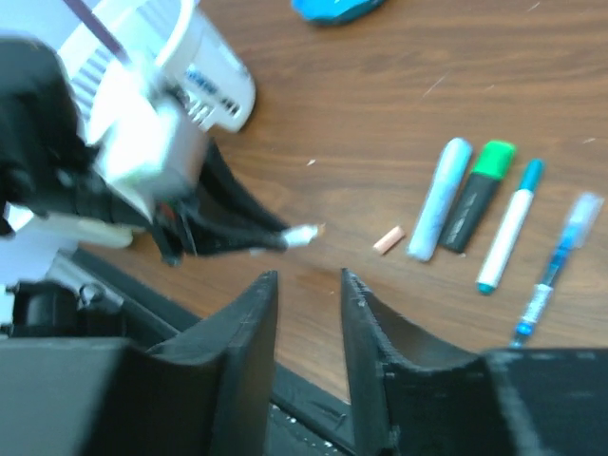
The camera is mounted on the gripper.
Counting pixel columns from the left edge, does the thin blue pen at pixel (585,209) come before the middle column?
no
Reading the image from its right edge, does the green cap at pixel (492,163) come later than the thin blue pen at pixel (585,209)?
yes
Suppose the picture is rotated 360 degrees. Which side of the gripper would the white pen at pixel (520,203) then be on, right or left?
right
